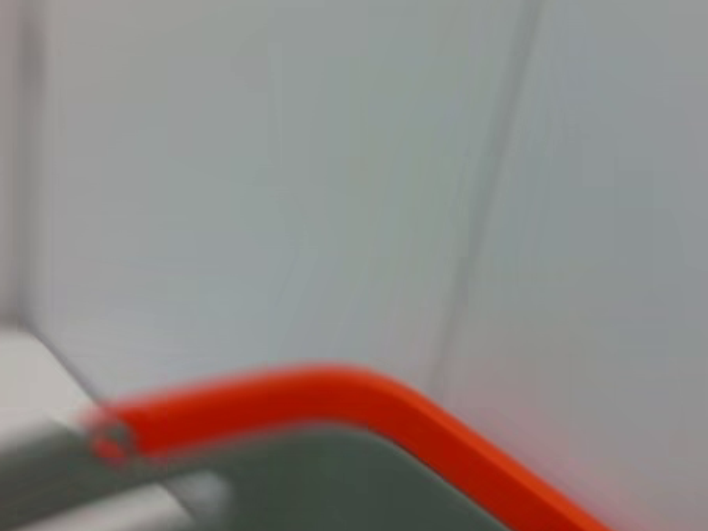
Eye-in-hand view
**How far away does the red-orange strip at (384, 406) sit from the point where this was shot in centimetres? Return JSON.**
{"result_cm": 40.8}

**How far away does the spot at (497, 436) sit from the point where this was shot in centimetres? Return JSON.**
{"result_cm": 40.5}

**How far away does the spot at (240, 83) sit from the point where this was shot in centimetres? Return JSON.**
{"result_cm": 49.0}

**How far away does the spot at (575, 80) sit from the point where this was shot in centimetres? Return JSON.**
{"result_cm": 34.2}

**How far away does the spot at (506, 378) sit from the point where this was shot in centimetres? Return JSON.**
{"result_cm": 39.4}

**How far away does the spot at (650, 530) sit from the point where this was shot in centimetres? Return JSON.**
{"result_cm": 35.5}

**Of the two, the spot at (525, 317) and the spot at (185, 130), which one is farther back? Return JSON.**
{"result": "spot at (185, 130)"}

